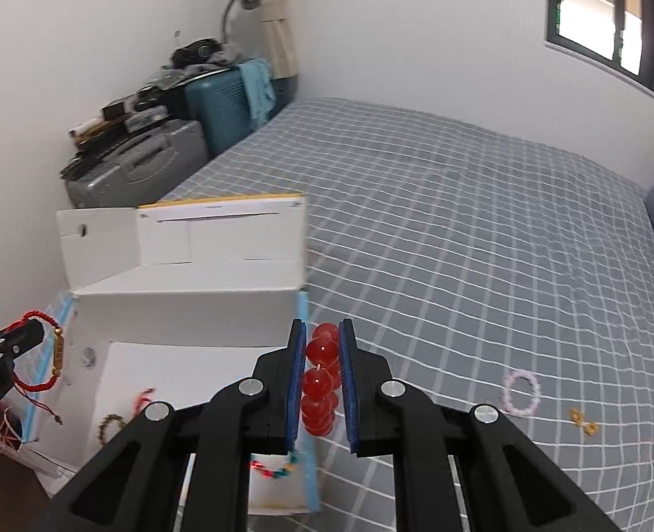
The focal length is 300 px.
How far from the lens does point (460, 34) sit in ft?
2.427

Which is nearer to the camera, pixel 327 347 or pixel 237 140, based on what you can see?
pixel 327 347

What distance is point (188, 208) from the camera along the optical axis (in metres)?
0.525

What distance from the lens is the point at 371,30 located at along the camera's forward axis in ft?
2.836

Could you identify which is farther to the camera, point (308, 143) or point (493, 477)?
point (308, 143)

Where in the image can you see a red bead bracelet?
[321,385]

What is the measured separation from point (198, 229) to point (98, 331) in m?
0.265

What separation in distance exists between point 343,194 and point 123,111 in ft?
2.356

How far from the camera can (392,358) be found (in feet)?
1.292

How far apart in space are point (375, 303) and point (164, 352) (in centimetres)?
33.5

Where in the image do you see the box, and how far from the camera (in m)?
[179, 309], 0.343 m

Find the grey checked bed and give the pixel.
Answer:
(465, 240)

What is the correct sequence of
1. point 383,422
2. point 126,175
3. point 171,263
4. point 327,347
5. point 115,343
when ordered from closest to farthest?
point 383,422 < point 327,347 < point 115,343 < point 171,263 < point 126,175

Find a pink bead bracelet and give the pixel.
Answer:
(521, 392)

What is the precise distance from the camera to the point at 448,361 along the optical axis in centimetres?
38.7

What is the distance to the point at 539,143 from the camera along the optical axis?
837mm

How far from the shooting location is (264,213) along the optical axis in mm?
539

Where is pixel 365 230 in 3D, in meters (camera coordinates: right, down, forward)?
(0.079, -0.071, 0.613)

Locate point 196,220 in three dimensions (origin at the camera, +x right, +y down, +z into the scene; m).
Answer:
(-0.246, -0.083, 0.530)

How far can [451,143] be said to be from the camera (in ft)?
2.815

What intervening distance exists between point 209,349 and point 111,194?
1.786 ft
